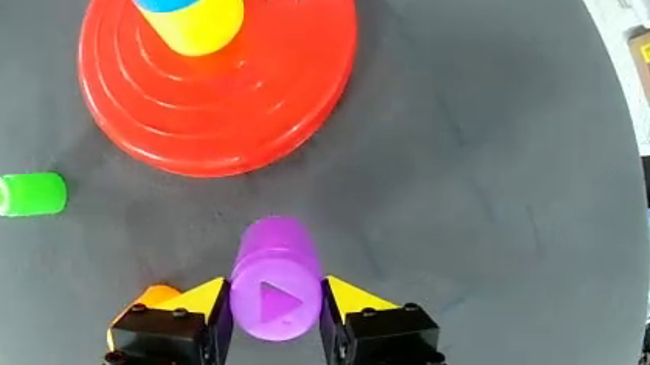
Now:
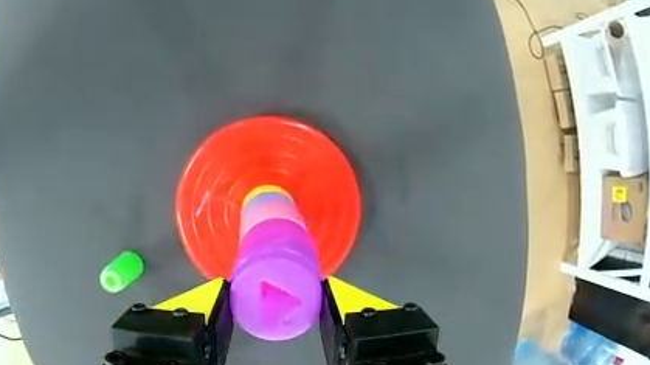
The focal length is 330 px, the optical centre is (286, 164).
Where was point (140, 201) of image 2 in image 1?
[49, 97]
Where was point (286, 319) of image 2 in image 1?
moved
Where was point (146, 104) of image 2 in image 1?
out of view
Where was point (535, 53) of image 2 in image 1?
out of view
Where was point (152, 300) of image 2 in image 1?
[84, 239]
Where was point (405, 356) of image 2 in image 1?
on the gripper
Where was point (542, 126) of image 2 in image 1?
hidden
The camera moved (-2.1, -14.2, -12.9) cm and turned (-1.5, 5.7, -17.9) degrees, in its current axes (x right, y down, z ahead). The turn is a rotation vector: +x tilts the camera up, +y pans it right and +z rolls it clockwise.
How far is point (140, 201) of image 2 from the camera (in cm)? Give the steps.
Same point in image 1: (49, 97)
Lens distortion: too large to triangulate
Depth ≈ 29.9 cm
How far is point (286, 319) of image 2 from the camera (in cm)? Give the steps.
Same point in image 1: it moved, so can't triangulate
Depth ≈ 8.7 cm
